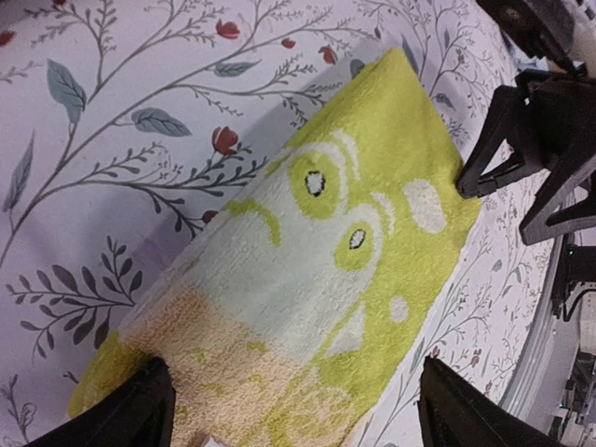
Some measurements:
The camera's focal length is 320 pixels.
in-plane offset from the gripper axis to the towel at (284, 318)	Left by 0.2 inches, then up by 0.1 inches.
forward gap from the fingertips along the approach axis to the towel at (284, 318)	1.0 inches.
